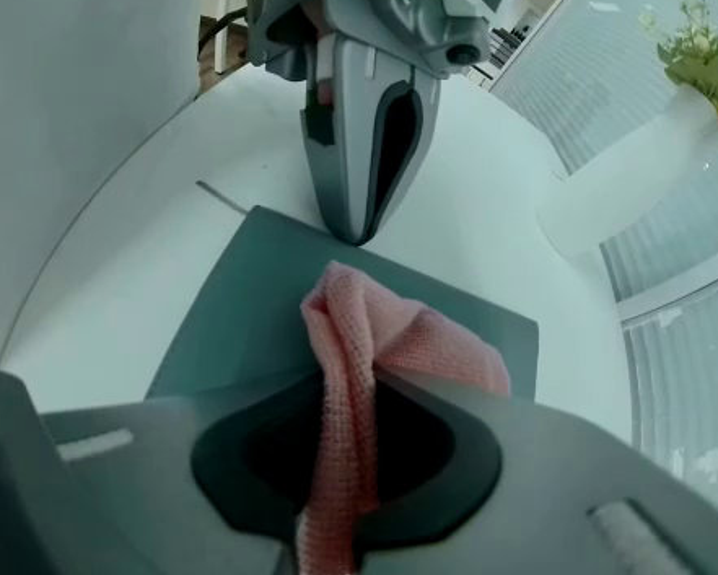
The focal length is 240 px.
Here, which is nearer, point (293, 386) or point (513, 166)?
point (293, 386)

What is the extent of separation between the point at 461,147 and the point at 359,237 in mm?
225

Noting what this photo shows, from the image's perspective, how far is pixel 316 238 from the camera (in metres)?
0.14

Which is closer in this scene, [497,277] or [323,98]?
[323,98]

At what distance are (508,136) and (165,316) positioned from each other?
1.732 ft

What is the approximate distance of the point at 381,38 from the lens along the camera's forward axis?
0.225ft

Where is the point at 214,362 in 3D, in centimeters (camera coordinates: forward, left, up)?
(10.3, 6.5, -3.6)

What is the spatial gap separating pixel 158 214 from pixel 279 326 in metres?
0.10

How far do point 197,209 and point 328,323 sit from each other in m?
0.11

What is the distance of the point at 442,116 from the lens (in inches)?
10.76

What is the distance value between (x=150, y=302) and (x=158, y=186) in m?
0.08

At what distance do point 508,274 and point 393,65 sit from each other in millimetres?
194

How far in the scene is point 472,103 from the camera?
1.147ft

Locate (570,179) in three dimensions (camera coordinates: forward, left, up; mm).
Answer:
(226, -262, 119)

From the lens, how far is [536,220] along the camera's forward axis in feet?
0.87

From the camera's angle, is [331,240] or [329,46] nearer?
[329,46]

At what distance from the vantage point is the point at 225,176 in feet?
0.46

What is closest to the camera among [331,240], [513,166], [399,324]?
[399,324]

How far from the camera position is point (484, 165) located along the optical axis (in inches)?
10.36

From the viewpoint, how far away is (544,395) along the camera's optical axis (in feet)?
0.58

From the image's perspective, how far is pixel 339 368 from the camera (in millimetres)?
98

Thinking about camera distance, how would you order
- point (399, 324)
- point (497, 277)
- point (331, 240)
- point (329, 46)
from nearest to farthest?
point (329, 46) → point (399, 324) → point (331, 240) → point (497, 277)

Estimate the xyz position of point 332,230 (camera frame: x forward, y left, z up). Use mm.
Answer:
(141, 15, 34)
